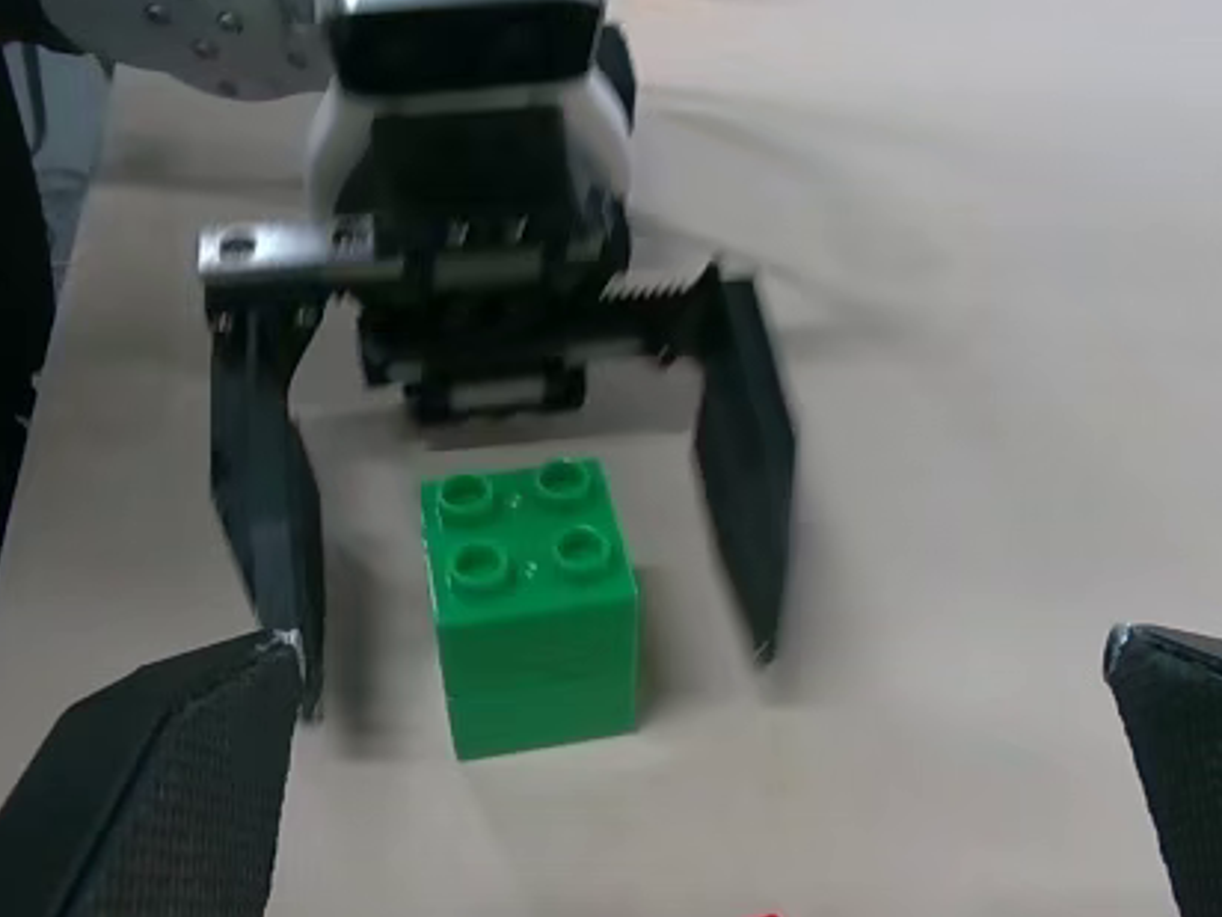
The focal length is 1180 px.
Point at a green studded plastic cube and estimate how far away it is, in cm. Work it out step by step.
Pixel: (529, 562)
Opposite edges: (516, 473), (557, 743)
Size in pixels = sqrt((557 - 516)^2 + (743 - 473)^2) = 273 px
True size: about 4.5 cm
Distance = focal length * true size / size in pixels = 1180 * 4.5 / 273 = 19.5 cm
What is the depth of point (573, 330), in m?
0.226
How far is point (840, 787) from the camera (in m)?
0.192
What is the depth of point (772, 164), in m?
0.316
